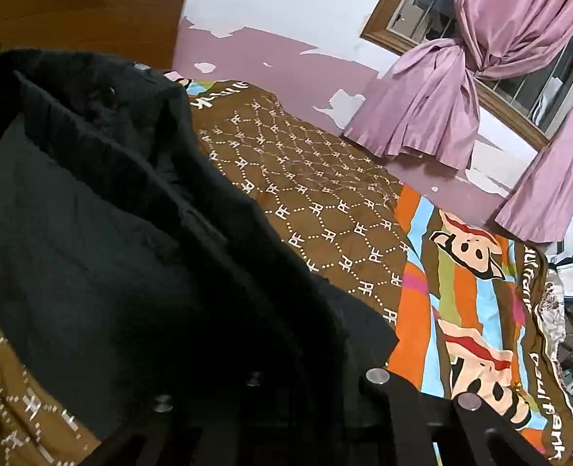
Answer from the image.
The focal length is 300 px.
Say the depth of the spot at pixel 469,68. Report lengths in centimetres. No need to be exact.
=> 88
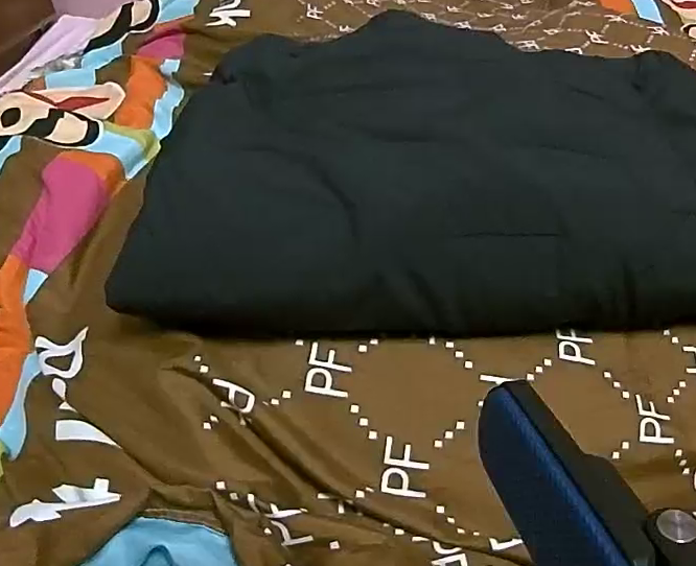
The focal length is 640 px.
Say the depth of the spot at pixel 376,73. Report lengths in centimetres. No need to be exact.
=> 45
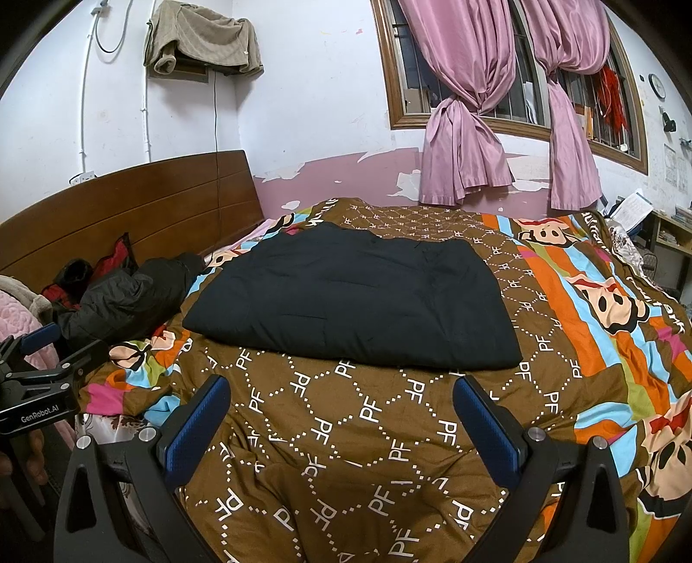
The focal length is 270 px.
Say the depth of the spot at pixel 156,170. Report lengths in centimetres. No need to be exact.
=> 79
